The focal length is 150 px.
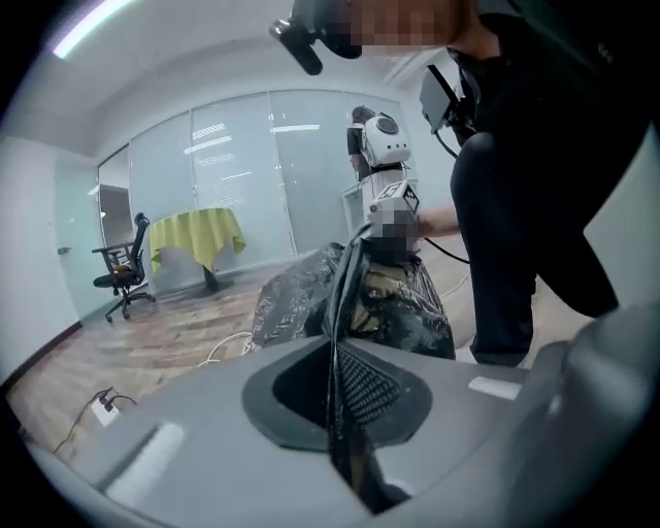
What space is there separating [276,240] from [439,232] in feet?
6.226

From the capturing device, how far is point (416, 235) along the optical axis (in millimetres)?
304

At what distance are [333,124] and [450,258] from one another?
2.250m

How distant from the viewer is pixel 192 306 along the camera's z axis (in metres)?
1.021

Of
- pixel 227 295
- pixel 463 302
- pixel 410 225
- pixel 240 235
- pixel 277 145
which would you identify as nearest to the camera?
pixel 410 225

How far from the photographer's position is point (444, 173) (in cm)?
152.6

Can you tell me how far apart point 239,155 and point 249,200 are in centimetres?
62.3

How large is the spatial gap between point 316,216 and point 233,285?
1.305 meters

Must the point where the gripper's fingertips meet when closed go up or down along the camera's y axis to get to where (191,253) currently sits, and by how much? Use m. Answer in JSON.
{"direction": "up", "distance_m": 0.116}

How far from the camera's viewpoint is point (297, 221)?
1975mm

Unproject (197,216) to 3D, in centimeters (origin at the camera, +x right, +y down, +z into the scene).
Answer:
(-101.0, -35.1, 96.7)

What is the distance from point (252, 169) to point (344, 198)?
125.3cm

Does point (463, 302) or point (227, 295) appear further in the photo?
point (227, 295)

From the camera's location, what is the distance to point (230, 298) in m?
1.092

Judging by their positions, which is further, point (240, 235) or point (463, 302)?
point (240, 235)

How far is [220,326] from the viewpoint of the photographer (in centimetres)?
72.6

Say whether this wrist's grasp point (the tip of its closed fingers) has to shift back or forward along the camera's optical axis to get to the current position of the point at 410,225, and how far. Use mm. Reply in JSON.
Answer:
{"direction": "forward", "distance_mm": 181}

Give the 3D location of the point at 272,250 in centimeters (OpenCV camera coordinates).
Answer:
(-72.7, -14.9, 196.4)

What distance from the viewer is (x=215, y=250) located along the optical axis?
1.100 meters

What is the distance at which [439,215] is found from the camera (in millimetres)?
297

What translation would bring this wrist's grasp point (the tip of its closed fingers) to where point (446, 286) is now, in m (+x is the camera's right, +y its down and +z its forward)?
(0.649, 0.085, 0.633)

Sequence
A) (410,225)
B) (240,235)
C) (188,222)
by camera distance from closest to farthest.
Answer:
(410,225)
(188,222)
(240,235)

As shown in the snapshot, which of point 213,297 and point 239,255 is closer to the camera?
point 213,297

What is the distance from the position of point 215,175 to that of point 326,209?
153.1 centimetres

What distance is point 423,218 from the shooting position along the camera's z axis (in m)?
0.314

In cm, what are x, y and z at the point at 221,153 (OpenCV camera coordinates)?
(-136.8, -138.7, 151.1)

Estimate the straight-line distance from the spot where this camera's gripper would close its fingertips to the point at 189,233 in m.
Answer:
1.374
